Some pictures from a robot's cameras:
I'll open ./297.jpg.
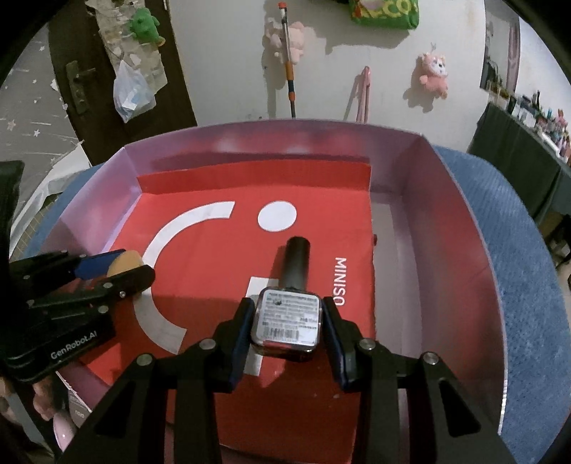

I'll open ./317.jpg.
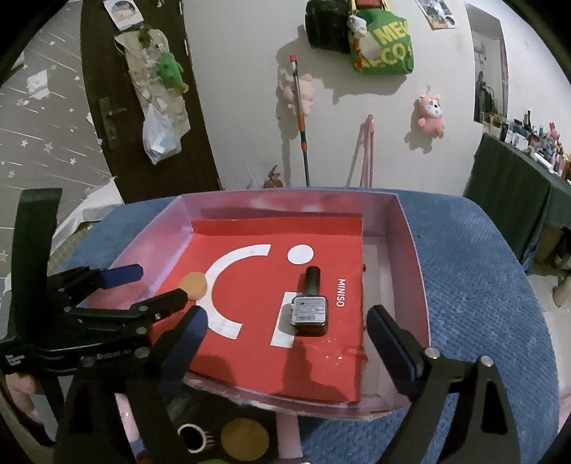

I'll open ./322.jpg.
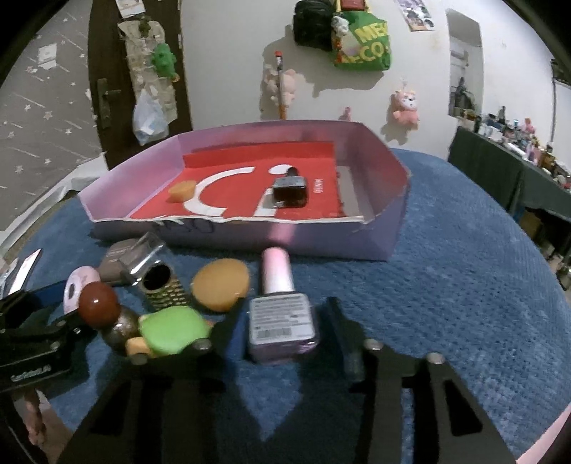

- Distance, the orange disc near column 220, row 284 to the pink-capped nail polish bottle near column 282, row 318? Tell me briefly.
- approx 0.045 m
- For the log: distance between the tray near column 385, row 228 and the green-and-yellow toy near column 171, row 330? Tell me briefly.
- approx 0.135 m
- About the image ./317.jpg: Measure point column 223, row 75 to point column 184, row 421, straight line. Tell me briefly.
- Approximately 1.529 m.
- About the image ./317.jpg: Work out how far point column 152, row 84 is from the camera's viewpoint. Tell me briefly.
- Looks like 0.710 m.
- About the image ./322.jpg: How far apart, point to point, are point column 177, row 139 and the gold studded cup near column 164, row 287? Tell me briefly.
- roughly 0.326 m
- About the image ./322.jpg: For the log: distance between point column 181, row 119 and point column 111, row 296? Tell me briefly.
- Around 1.518 m.
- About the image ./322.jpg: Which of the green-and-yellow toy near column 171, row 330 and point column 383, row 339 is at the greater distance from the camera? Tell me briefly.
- point column 383, row 339
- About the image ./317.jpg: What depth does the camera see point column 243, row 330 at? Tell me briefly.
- 0.207 m, roughly.
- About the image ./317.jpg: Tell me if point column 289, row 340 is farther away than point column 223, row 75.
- Nope.
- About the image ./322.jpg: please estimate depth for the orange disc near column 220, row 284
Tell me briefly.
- It's about 0.125 m away.
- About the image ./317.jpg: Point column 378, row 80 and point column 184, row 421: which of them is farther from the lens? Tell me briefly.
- My answer is point column 378, row 80.
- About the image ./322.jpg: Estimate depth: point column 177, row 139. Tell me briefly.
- About 0.320 m from the camera.
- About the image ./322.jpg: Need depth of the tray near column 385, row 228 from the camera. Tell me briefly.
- Estimated at 0.130 m.
